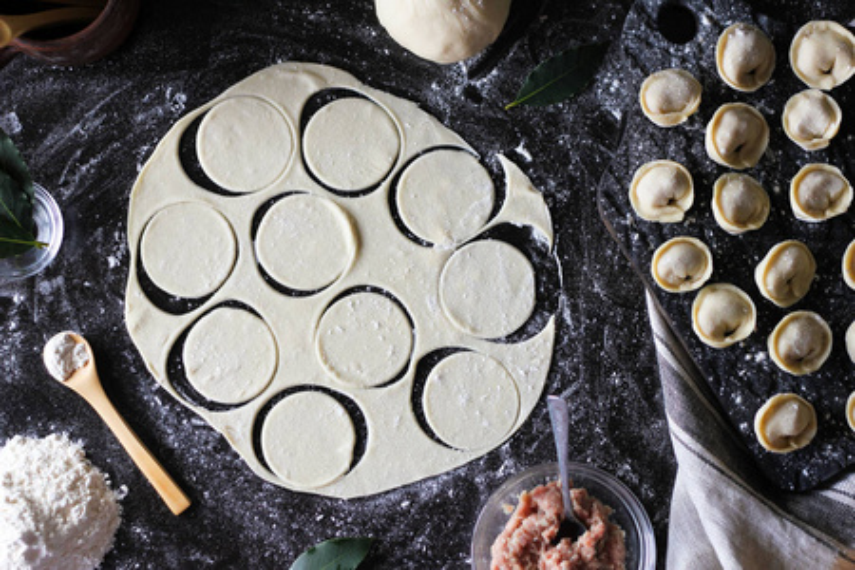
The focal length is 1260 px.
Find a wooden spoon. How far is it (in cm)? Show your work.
Pixel: (122, 430)
Edge pixels: (59, 333), (181, 512)
Size in pixels = √((181 - 59)² + (512 - 333)²) = 217 px
True size ≈ 15.9 cm
Distance from the camera = focal length · true size / size in pixels = 1260 · 15.9 / 217 = 92.3 cm
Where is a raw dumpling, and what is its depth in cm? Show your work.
Pixel: (662, 190)
Edge pixels: (629, 198), (692, 185)
Size in pixels = √((692 - 629)² + (198 - 185)²) = 64 px
True size ≈ 4.5 cm
Distance from the camera = focal length · true size / size in pixels = 1260 · 4.5 / 64 = 88.6 cm
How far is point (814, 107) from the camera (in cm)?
88.5
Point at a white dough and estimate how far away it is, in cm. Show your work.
Pixel: (350, 299)
Edge pixels: (228, 90), (441, 470)
Size in pixels = √((441 - 228)² + (470 - 90)²) = 436 px
True size ≈ 32.3 cm
Distance from the camera = focal length · true size / size in pixels = 1260 · 32.3 / 436 = 93.3 cm
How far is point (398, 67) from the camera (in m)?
0.939
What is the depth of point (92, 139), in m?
0.946
